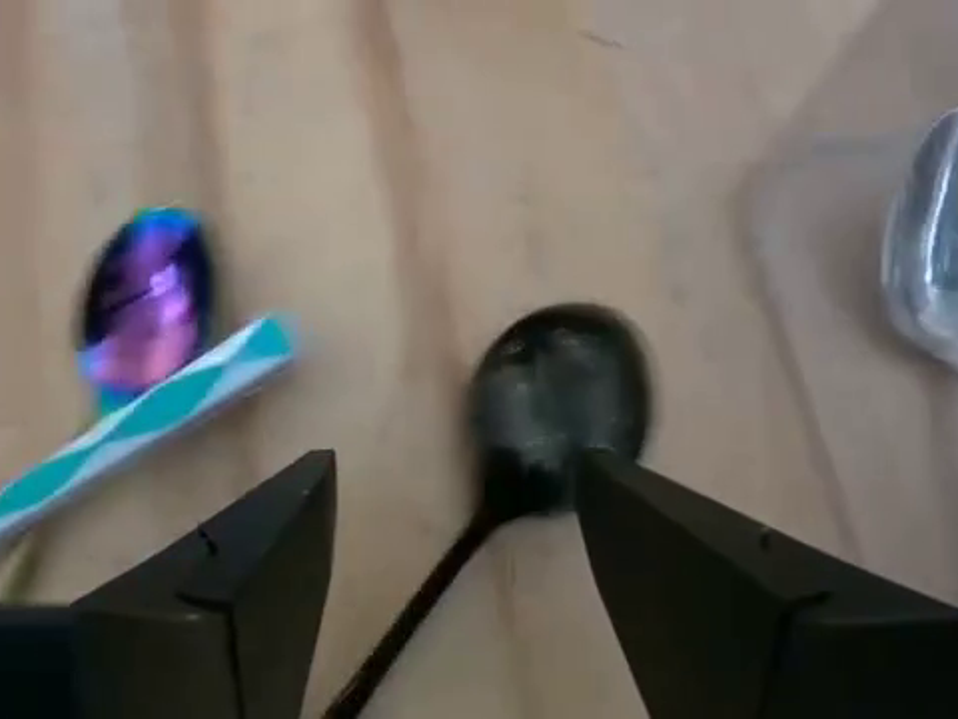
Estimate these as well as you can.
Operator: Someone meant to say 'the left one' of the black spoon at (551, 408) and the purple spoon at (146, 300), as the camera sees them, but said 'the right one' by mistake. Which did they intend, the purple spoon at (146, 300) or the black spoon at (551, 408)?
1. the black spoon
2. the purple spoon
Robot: 2
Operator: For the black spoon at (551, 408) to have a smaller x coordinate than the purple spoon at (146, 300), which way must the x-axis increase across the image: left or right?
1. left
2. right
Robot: 1
